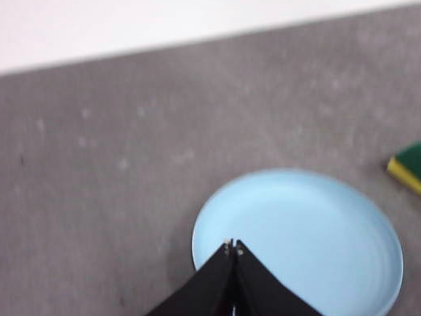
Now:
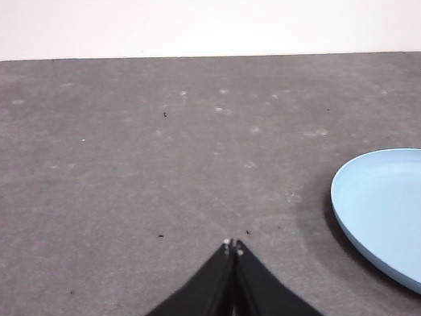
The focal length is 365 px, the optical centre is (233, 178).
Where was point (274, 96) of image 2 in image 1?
[141, 112]
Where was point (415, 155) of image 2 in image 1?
[267, 179]
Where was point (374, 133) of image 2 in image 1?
[237, 147]
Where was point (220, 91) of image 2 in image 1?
[82, 113]
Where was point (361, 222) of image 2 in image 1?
hidden
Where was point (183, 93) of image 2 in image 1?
[41, 123]
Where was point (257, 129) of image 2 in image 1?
[125, 163]
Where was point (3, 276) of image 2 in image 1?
out of view
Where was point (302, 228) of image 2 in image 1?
[172, 284]
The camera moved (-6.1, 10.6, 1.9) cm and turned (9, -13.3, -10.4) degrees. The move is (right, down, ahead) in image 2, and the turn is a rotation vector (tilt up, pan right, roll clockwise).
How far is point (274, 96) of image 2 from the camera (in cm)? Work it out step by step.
Same point in image 1: (141, 112)
Lens distortion: small
With the camera's turn undone = (141, 112) rotated by (-9, 13.3, 10.4) degrees = (236, 164)
Shift in y = 164 - 96 = 68 px
Pixels from centre = 164 - 178 = -14 px
Depth = (focal length × move down - pixels from centre × move ahead) / shift = (365 × 10.6 - (-14) × 1.9) / 68 = (3869 - (-26.6)) / 68 = 3895.6 / 68 = 57.3 cm
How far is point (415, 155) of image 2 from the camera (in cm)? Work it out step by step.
Same point in image 1: (267, 179)
Lens distortion: small
With the camera's turn undone = (267, 179) rotated by (-9, 13.3, 10.4) degrees = (351, 253)
Shift in y = 253 - 155 = 98 px
Pixels from centre = 253 - 178 = 75 px
Depth = (focal length × move down - pixels from centre × move ahead) / shift = (365 × 10.6 - 75 × 1.9) / 98 = (3869 - 142.5) / 98 = 3726.5 / 98 = 38.0 cm
